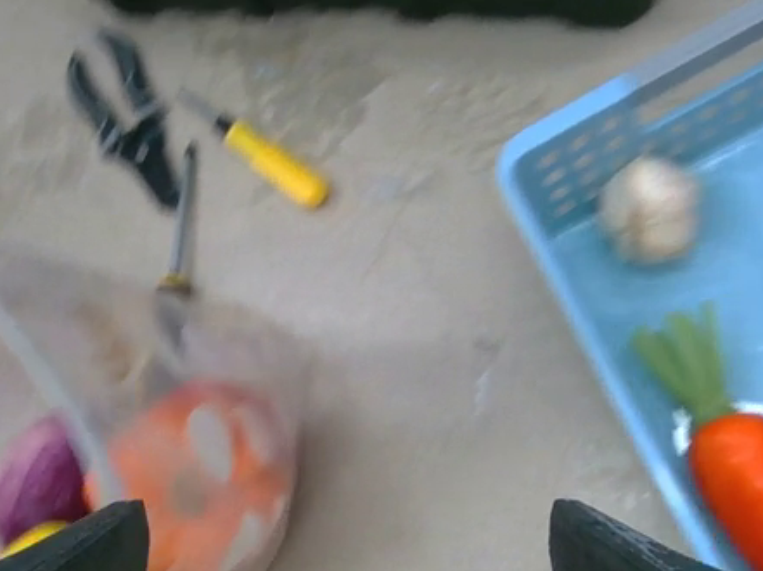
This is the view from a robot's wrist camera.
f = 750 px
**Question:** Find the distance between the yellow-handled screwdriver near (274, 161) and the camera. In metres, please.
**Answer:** 0.455 m

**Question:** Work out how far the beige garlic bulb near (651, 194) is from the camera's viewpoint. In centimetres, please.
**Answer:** 33.4 cm

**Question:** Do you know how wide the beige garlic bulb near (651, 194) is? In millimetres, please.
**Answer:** 43 mm

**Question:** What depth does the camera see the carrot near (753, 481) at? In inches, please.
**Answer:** 11.6 in

